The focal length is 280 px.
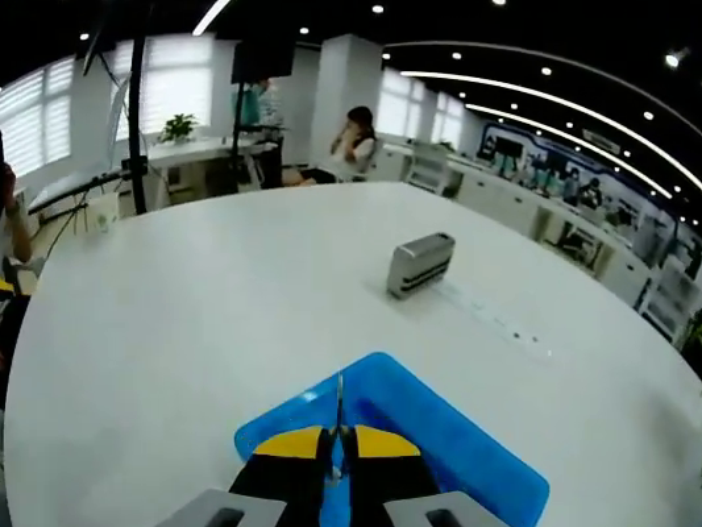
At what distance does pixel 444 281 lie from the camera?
41.4 cm

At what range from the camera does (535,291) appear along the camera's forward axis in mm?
443

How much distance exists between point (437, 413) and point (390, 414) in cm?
4.3

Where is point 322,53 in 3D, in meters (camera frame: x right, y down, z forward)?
(-0.385, -3.321, 3.447)

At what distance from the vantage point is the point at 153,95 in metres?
2.690

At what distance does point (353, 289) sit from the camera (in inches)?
14.08

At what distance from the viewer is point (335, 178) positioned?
6.885 feet

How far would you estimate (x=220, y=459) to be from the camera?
142mm

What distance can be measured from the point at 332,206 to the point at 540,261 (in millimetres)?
547

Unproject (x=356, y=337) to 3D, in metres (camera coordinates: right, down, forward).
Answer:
(0.006, 0.076, 0.278)

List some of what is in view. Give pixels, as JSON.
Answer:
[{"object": "tweezers", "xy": [340, 414]}]

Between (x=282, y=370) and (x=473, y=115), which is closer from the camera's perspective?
(x=282, y=370)

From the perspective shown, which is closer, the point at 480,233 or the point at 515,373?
the point at 515,373

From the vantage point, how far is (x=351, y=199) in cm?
73.0

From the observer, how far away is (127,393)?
0.162 metres

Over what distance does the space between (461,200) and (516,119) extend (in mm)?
4674

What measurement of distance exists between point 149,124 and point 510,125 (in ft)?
23.076

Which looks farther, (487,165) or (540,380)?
(487,165)
